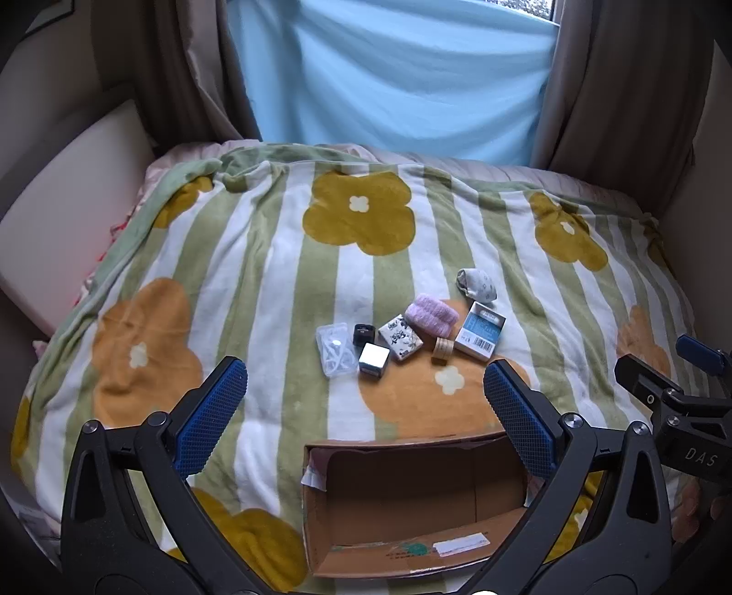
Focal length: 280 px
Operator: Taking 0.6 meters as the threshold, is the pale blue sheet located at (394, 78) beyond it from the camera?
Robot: yes
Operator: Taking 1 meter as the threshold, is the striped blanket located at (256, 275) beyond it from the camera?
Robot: no
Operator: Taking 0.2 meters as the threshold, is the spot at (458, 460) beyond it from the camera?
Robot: yes
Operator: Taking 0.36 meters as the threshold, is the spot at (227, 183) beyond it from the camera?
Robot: yes
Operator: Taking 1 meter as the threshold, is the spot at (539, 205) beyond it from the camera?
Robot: no
